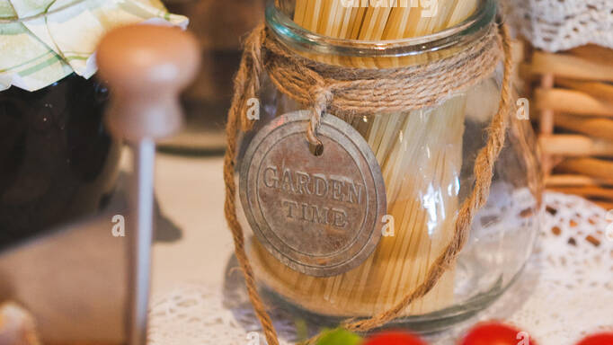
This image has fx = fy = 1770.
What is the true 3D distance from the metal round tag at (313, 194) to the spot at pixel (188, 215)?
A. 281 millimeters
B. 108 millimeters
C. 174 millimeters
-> B.
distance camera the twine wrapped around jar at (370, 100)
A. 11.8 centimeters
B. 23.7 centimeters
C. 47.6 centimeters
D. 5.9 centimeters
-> C.
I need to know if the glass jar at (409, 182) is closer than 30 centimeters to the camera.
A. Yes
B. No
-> B.
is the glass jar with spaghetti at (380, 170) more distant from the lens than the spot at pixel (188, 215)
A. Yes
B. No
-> B.
